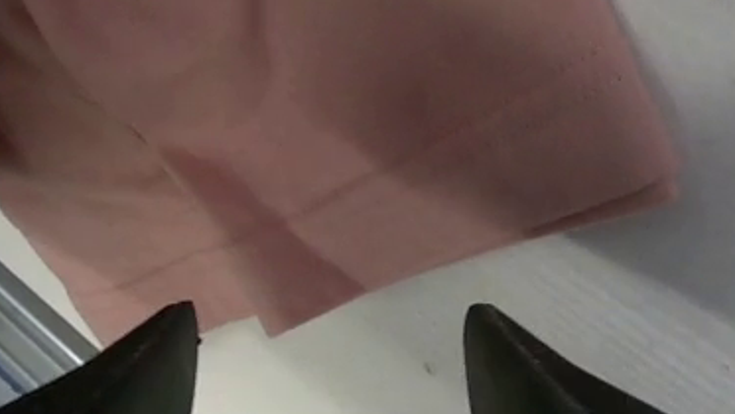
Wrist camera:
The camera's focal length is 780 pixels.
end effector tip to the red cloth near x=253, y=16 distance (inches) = 3.0
